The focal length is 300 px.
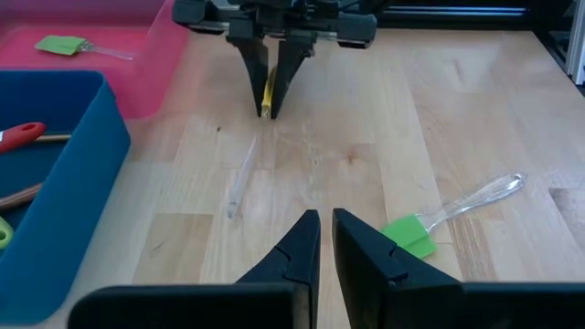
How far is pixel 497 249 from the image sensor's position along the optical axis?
0.22 m

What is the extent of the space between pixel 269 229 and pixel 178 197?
8.2 centimetres

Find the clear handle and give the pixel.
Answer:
(239,175)

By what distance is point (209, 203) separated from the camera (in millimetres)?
243

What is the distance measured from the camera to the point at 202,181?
0.836 feet

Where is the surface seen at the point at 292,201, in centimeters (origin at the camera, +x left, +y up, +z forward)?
(0.2, -2.8, 24.3)

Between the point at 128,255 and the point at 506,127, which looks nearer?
the point at 128,255

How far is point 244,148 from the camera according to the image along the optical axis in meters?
0.28

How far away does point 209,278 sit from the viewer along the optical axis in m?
0.21

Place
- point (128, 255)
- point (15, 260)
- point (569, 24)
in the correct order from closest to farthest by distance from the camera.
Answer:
point (15, 260) < point (128, 255) < point (569, 24)

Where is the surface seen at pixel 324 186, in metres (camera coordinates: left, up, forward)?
(-0.025, -0.016, 0.251)

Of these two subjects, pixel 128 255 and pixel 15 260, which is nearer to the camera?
pixel 15 260

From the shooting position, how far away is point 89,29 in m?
0.39

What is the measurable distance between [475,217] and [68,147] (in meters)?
0.30

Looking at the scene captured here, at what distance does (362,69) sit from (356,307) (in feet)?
1.01

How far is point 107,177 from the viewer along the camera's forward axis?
242 mm

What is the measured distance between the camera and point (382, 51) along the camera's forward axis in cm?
36.0

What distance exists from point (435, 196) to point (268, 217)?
0.456ft
